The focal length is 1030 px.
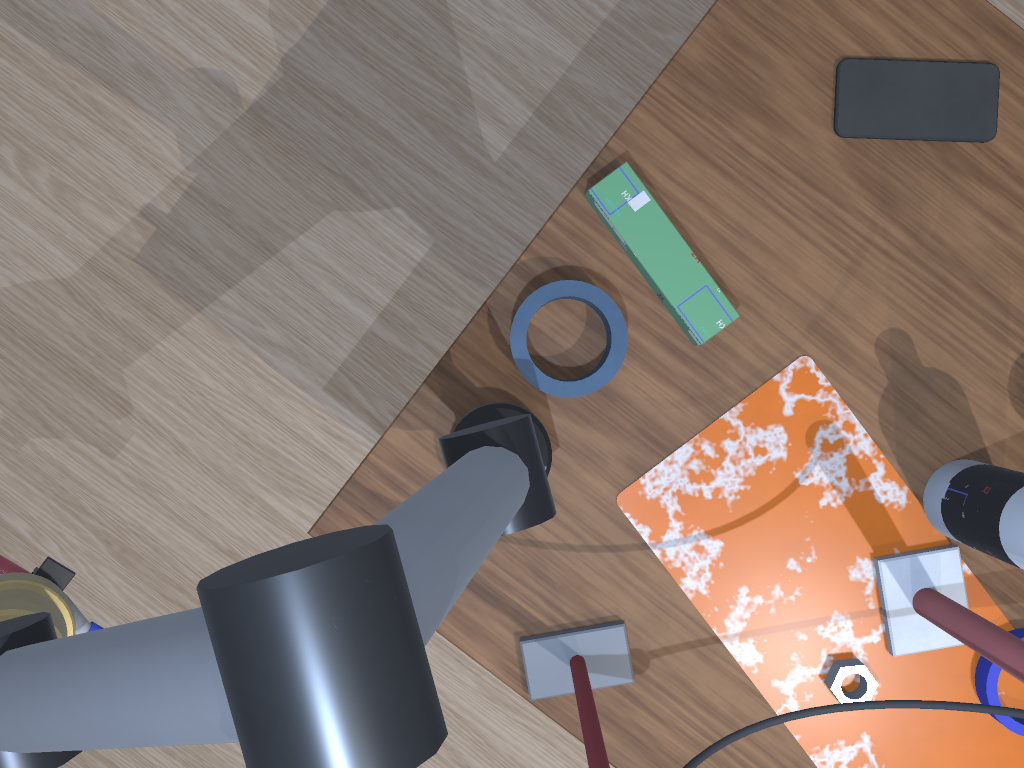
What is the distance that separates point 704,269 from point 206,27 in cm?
129.2

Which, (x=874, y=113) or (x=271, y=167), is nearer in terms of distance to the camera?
(x=874, y=113)

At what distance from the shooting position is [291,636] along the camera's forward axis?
13.35 inches

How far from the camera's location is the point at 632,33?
1.845 metres

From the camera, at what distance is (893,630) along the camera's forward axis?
95.2cm

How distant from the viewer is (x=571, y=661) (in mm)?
944

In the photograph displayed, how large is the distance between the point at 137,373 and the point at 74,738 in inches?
58.56

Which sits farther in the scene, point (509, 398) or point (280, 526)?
point (280, 526)

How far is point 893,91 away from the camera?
94.3 cm

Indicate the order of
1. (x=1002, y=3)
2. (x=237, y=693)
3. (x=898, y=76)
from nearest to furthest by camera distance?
(x=237, y=693) < (x=898, y=76) < (x=1002, y=3)

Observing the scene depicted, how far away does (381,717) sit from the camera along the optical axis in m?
0.346

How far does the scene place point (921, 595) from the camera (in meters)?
0.939

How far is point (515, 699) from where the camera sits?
1888mm

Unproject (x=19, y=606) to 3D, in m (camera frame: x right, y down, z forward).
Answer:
(-0.314, 0.142, 0.653)

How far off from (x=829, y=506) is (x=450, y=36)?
1222 mm

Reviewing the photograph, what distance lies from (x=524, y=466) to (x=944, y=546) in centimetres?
45.7

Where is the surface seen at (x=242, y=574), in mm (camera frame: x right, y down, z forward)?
(-95, 67, 361)
